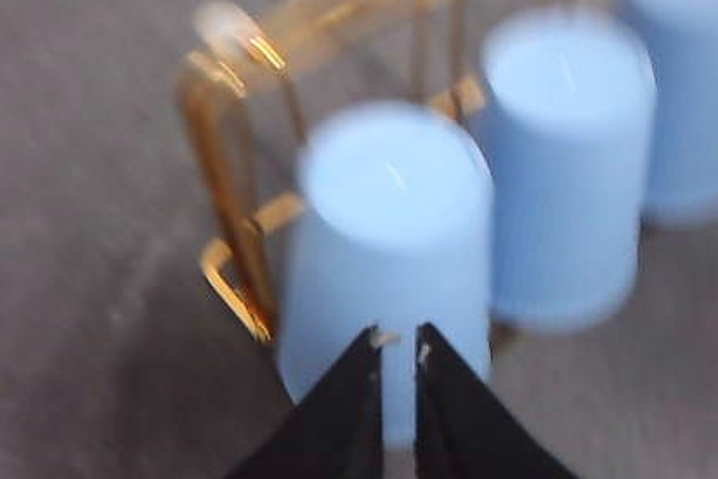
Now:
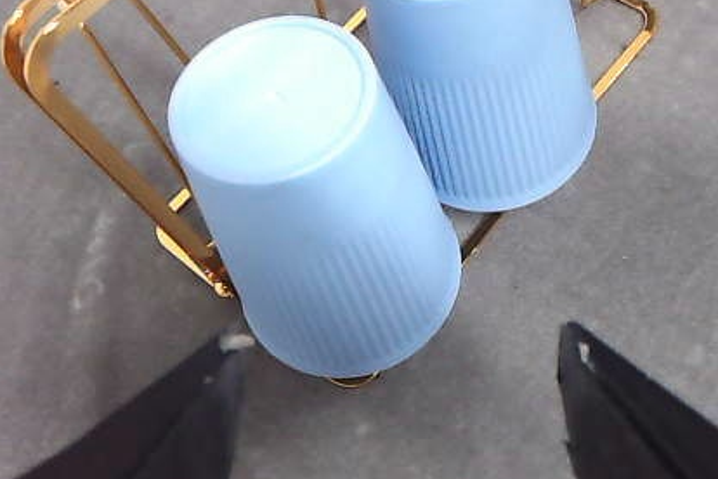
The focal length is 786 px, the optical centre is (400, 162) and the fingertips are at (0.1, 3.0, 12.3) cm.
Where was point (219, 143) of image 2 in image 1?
[347, 204]
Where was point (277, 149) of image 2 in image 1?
[394, 222]
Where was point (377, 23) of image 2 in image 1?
[487, 136]
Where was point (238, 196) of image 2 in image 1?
[352, 253]
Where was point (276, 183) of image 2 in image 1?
[385, 248]
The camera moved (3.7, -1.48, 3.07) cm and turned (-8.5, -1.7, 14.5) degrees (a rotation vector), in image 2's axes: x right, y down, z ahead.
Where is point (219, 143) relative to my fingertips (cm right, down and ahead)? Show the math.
Same point in image 1: (347, 204)
Lens distortion: small
Corrected for the turn = (347, 204) rotated by (8.5, 1.7, -14.5) degrees = (368, 97)
Parallax in x = 368 - 219 = 149 px
Pixels from centre = 368 - 400 = -32 px
Depth = (focal length * move right - pixels from centre * move ahead) / parallax = (786 * 3.7 - (-32) * 3.07) / 149 = (2908.2 - (-98.24)) / 149 = 3006.44 / 149 = 20.2 cm
Right of the camera = (x - centre x) * depth / focal length = (219 - 400) * 20.2 / 786 = -4.7 cm
Down from the camera = (y - centre y) * depth / focal length = (143 - 162) * 20.2 / 786 = -0.5 cm
From the fingertips = (right, down, depth) - fingertips = (-4.7, -0.5, 20.2) - (0.1, 3.0, 12.3) = (-4.8, -3.5, 7.9) cm
Would closing now pinch that exact spot? no
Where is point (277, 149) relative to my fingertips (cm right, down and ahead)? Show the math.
Same point in image 1: (394, 222)
Lens distortion: small
Corrected for the turn = (394, 222) rotated by (8.5, 1.7, -14.5) degrees = (418, 103)
Parallax in x = 418 - 277 = 141 px
Pixels from centre = 418 - 400 = 18 px
Depth = (focal length * move right - pixels from centre * move ahead) / parallax = (786 * 3.7 - 18 * 3.07) / 141 = (2908.2 - 55.26) / 141 = 2852.94 / 141 = 20.2 cm
Right of the camera = (x - centre x) * depth / focal length = (277 - 400) * 20.2 / 786 = -3.2 cm
Down from the camera = (y - centre y) * depth / focal length = (149 - 162) * 20.2 / 786 = -0.3 cm
From the fingertips = (right, down, depth) - fingertips = (-3.2, -0.3, 20.2) - (0.1, 3.0, 12.3) = (-3.3, -3.3, 7.9) cm
Would closing now pinch that exact spot? no
